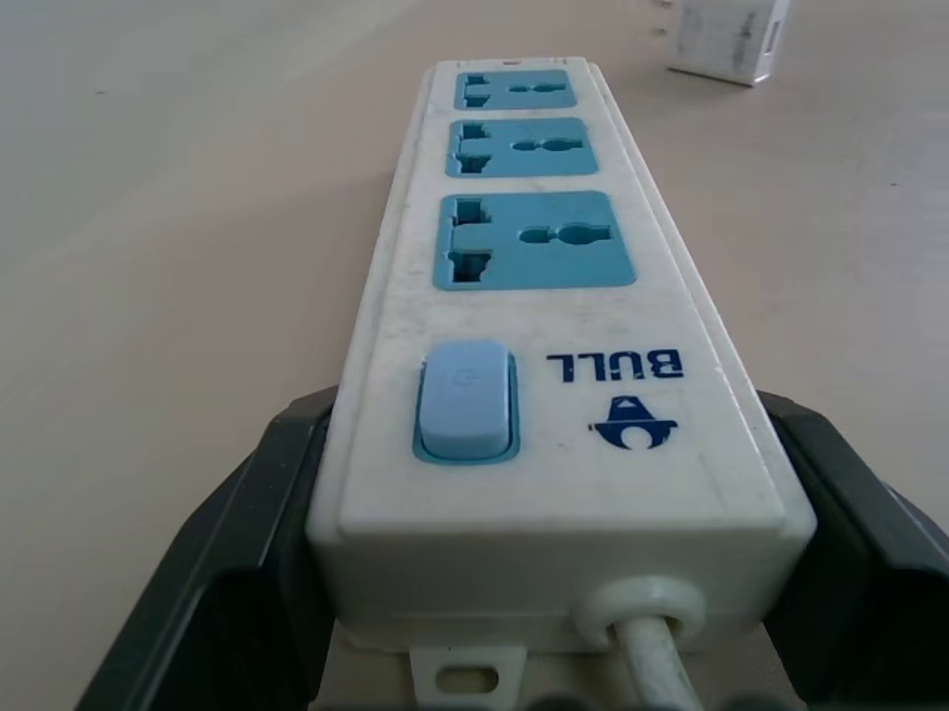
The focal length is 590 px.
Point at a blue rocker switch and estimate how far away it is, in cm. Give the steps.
Location: (466, 378)
Edges: (420, 399), (510, 399)
Span in pixels = 510 - 420 = 90 px
Physical span ≈ 1.1 cm
Depth = focal length * physical span / span in pixels = 590 * 1.1 / 90 = 7.2 cm
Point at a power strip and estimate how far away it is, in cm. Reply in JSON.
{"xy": [555, 467], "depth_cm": 6.7}
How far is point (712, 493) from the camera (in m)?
0.064
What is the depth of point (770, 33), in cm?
24.5
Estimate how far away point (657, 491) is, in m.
0.064
